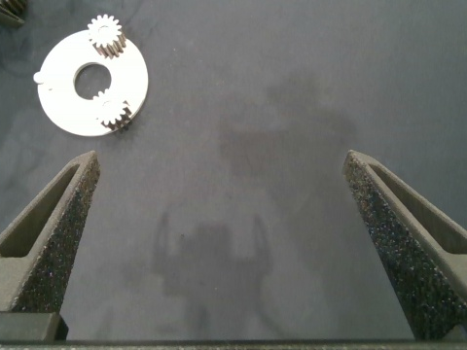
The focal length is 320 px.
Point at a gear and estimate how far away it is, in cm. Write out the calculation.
Location: (106, 37)
Edges: (89, 39), (123, 33)
Apparent span = sqrt((123 - 89)^2 + (39 - 33)^2) = 35 px
Real span ≈ 4.0 cm
Depth = focal length * real span / apparent span = 320 * 4.0 / 35 = 36.6 cm
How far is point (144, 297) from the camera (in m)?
0.359
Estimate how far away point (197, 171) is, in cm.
37.4
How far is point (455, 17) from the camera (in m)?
0.379
